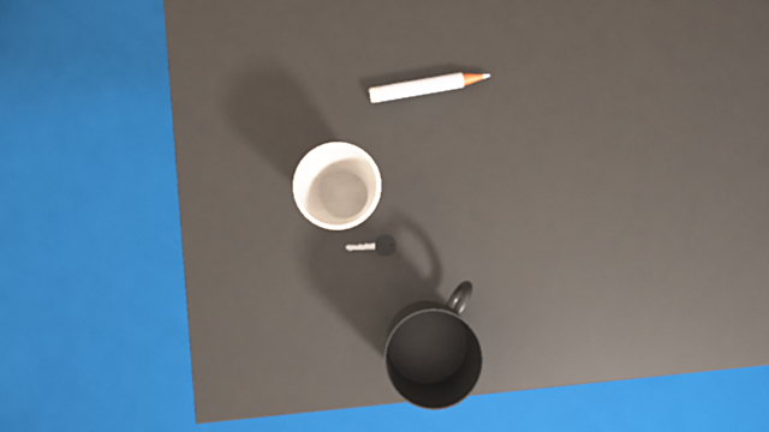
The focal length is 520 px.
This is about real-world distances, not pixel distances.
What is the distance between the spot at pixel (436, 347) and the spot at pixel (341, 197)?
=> 7.8 inches
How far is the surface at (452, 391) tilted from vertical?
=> 0 deg
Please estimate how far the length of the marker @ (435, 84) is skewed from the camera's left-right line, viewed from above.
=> 10 deg
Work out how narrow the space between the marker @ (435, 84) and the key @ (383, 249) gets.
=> 6.0 inches
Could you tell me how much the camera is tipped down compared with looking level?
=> 86 deg
